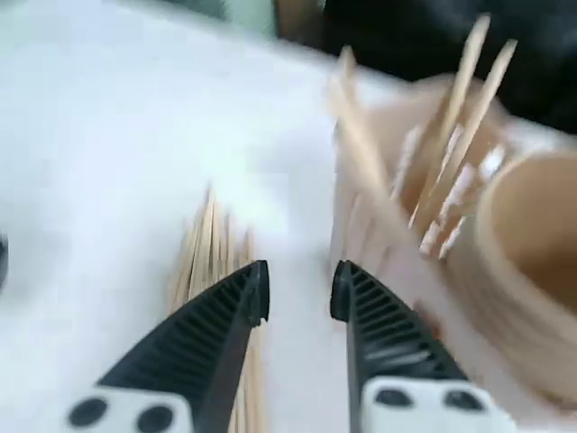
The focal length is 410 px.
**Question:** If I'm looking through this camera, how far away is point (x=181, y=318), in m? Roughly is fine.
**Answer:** 0.10 m.

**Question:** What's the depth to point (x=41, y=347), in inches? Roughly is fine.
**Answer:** 11 in.

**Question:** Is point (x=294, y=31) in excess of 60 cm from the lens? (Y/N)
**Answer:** Y.

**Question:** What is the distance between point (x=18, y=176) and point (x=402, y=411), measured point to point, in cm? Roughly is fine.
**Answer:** 40 cm.

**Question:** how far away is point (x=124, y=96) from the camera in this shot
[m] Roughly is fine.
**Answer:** 0.43 m.

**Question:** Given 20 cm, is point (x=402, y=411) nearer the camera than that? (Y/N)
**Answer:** Y.

